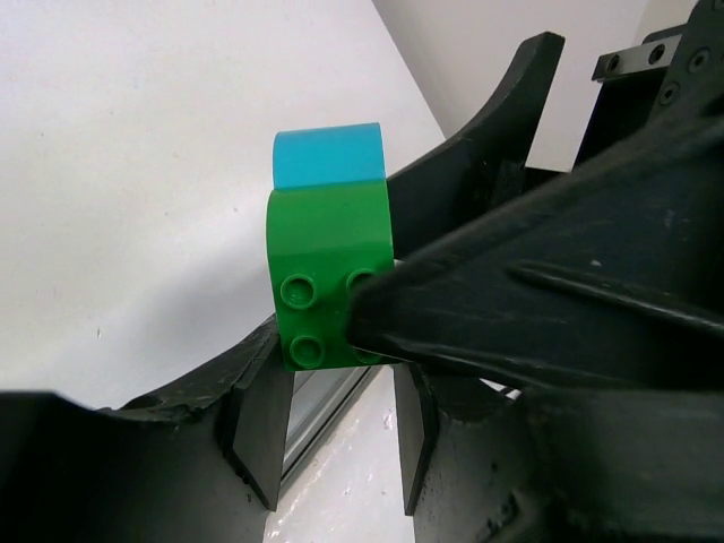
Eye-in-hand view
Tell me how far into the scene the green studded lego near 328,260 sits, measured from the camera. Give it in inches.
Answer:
4.3 inches
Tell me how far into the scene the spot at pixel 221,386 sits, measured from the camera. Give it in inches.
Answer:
3.3 inches
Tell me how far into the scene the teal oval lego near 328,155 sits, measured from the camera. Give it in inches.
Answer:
4.9 inches
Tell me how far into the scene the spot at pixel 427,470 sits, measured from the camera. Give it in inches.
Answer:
3.0 inches
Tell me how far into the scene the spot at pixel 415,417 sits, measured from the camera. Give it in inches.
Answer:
3.5 inches
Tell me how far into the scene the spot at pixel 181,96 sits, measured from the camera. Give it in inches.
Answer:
14.5 inches
